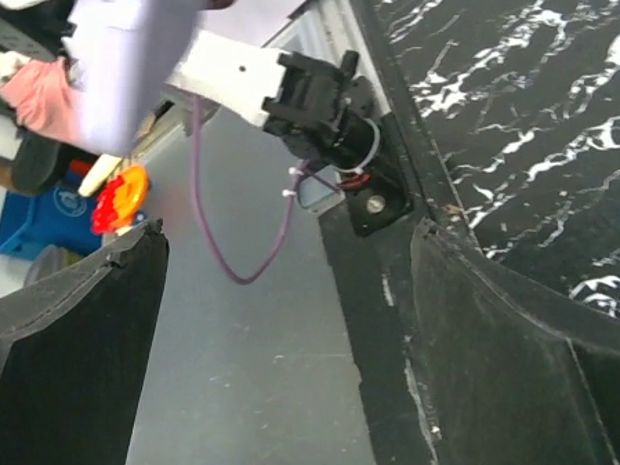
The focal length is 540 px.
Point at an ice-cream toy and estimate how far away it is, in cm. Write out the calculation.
Position in the image: (119, 202)
Endpoints: (115, 231), (126, 168)
Size in the image = sqrt((126 - 115)^2 + (231 - 168)^2) = 64 px
True size: about 10.5 cm
Distance from the camera = focal length * true size / size in the image = 540 * 10.5 / 64 = 88.6 cm
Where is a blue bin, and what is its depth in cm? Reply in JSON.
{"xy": [54, 218], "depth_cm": 225.3}
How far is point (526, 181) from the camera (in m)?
0.456
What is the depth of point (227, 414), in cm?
58.4
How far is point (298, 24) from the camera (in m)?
0.807
